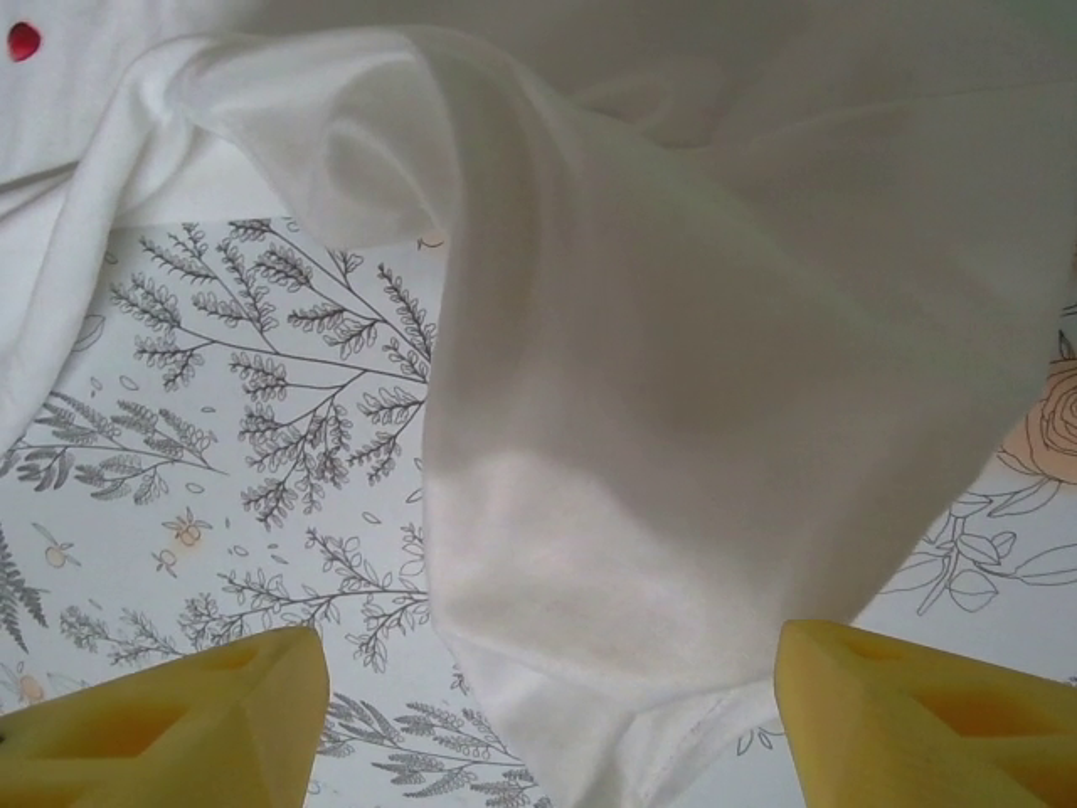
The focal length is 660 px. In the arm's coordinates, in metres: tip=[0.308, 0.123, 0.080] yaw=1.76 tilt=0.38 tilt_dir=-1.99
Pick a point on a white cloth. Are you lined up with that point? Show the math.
White cloth: at (869, 194)
Spot straight below the gripper: (613, 533)
Error right in the picture ≈ 0.045 m
Error up in the picture ≈ 0.066 m
Picture right, in the arm's axes = (cos(yaw), sin(yaw)) = (cos(1.76), sin(1.76)) = (-0.188, 0.982)
Picture up, in the arm's axes = (-sin(yaw), cos(yaw)) = (-0.982, -0.188)
Move = error right * picture right + error up * picture up = 0.045 * (-0.188, 0.982) + 0.066 * (-0.982, -0.188) = (-0.073, 0.032) m
Goal = tip + move = (0.308, 0.123) + (-0.073, 0.032) = (0.235, 0.155) m
Distance to move = sqrt((-0.073)^2 + 0.032^2) = 0.080 m
Lined up (within 0.02 m)? 0.080 >= 0.02, so no
